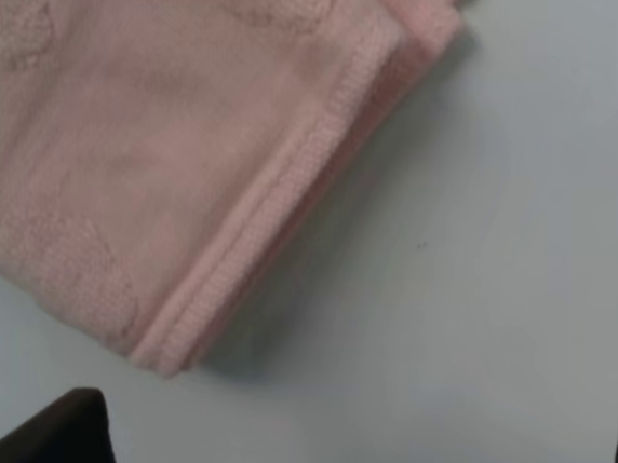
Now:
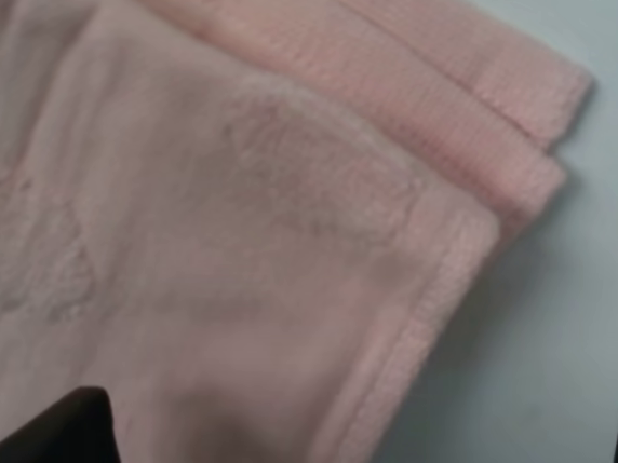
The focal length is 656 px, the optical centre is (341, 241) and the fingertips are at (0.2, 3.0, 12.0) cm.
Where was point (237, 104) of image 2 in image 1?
out of view
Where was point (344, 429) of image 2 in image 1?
[257, 203]
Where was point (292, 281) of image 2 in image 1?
[228, 65]
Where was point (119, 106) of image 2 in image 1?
out of view
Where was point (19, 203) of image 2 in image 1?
out of view
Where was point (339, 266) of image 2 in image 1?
[271, 53]
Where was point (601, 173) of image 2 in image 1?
[494, 36]
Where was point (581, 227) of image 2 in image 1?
[476, 87]
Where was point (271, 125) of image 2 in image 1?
out of view
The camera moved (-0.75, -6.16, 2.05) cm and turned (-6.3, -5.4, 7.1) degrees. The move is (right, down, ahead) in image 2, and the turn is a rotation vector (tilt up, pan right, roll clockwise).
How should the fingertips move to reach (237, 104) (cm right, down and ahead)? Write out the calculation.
In image 1: out of view, so can't triangulate
Estimated depth ≈ 11.7 cm
Right of the camera = (x - centre x) · depth / focal length = (237 - 341) · 11.7 / 656 = -1.9 cm
Down from the camera = (y - centre y) · depth / focal length = (104 - 241) · 11.7 / 656 = -2.4 cm
From the fingertips = (right, down, depth) - fingertips = (-1.9, -2.4, 11.7) - (0.2, 3.0, 12.0) = (-2.1, -5.4, -0.3) cm
Would closing now pinch that exact spot? no
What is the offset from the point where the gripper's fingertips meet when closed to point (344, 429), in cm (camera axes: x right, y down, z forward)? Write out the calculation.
In image 1: (257, 203)
Lens distortion: small
Without the rotation = (257, 203) rotated by (6.3, 5.4, -7.1) degrees = (310, 138)
Shift in y = 138 - 429 = -291 px
Pixels from centre = 138 - 241 = -103 px
Depth = (focal length · move down - pixels from centre · move ahead) / shift = (656 · (-6.16) - (-103) · 2.05) / (-291) = (-4040.96 - (-211.15)) / (-291) = -3829.81 / (-291) = 13.2 cm
Right of the camera = (x - centre x) · depth / focal length = (344 - 341) · 13.2 / 656 = 0.1 cm
Down from the camera = (y - centre y) · depth / focal length = (429 - 241) · 13.2 / 656 = 3.8 cm
From the fingertips = (right, down, depth) - fingertips = (0.1, 3.8, 13.2) - (0.2, 3.0, 12.0) = (-0.1, 0.8, 1.2) cm
Would closing now pinch that exact spot? maybe
